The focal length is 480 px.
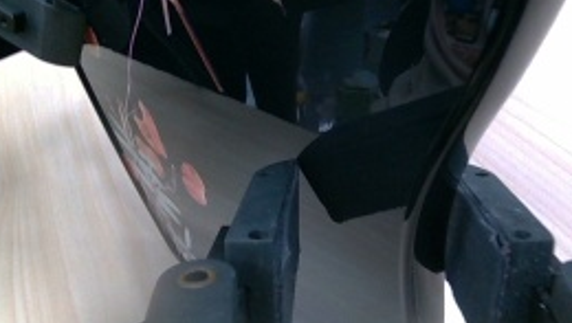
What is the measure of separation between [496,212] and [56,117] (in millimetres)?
359

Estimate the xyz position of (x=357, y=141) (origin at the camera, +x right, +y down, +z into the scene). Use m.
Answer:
(0.014, -0.004, 0.092)

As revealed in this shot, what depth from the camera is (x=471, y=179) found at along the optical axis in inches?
3.58

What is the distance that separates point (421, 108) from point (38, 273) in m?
0.251

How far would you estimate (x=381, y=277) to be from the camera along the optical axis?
4.28 inches

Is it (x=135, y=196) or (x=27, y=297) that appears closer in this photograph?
(x=27, y=297)

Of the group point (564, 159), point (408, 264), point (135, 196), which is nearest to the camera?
point (408, 264)

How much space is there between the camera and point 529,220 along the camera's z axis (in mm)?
76

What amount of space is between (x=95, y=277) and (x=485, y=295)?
0.224 metres

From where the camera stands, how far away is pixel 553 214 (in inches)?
8.42

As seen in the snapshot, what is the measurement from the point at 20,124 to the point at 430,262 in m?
0.361

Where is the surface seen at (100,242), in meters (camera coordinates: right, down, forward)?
(-0.101, 0.045, 0.271)

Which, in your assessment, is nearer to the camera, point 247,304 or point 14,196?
point 247,304

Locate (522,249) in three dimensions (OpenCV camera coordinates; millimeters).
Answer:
(36, 14, 70)

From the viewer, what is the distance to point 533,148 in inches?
9.61

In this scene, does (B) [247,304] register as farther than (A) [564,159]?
No

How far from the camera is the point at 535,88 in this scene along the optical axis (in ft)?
0.899

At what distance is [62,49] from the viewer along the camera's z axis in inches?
7.31

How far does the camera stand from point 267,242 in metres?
0.075

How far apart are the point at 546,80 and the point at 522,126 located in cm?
4.5

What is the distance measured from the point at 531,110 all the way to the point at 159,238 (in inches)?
8.65

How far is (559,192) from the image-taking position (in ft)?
0.726

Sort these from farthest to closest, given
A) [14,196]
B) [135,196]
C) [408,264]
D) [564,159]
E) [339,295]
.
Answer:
[14,196], [135,196], [564,159], [339,295], [408,264]
